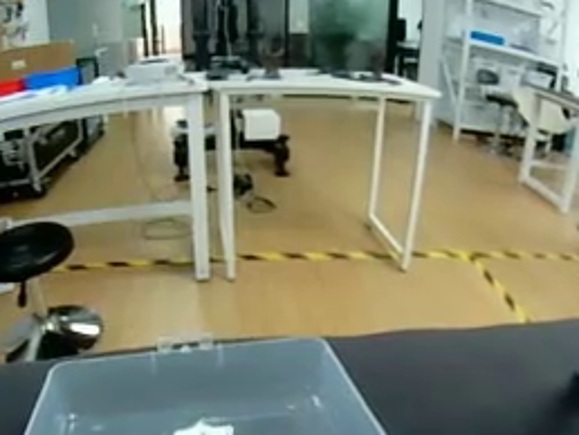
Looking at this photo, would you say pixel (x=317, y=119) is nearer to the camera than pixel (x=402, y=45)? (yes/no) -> Yes.
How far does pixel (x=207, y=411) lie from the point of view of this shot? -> 0.21 m.
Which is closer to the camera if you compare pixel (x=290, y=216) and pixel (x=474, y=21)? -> Pixel (x=290, y=216).
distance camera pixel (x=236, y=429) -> 0.20 m.
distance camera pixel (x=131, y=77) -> 1.51 m.
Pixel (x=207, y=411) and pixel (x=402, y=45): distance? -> 6.00 m.
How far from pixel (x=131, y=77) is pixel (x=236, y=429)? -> 1.51 m.
